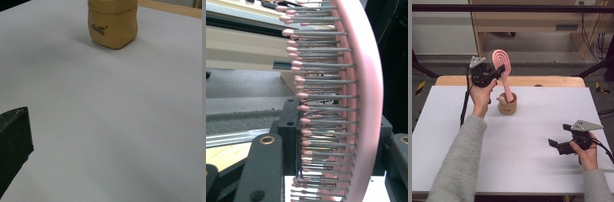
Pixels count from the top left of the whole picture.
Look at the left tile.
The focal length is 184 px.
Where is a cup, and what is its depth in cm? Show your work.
Location: (113, 23)
Opposite edges: (88, 24), (136, 24)
Span in the image = 136 - 88 = 48 px
Physical span ~ 7.7 cm
Depth = focal length * physical span / span in the image = 184 * 7.7 / 48 = 29.5 cm
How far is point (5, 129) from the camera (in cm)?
7.0
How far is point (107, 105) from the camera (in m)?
0.215
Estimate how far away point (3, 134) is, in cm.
6.8
